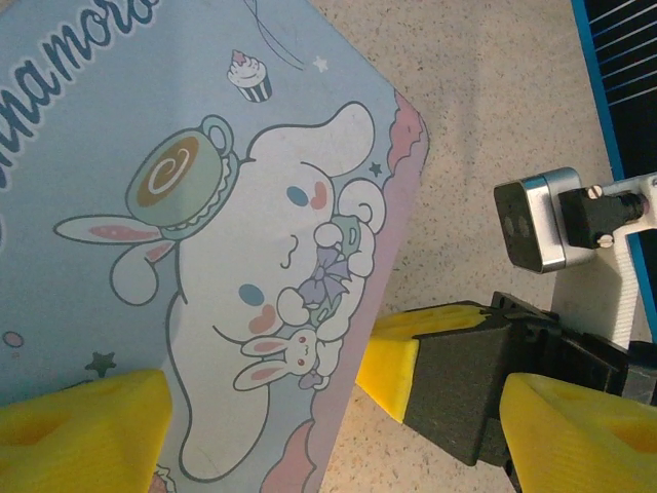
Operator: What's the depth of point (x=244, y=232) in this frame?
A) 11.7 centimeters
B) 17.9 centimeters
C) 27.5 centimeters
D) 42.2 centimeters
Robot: A
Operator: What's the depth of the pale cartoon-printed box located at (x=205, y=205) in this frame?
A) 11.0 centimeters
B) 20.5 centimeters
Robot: A
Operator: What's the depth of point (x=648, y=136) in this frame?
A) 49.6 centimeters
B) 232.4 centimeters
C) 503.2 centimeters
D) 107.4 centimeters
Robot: A
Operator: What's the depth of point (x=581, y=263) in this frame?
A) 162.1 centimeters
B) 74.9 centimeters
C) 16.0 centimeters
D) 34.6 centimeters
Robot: C
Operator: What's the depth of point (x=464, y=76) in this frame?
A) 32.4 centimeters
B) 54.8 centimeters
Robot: A
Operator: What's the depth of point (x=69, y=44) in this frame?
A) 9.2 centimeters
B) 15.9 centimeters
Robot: A
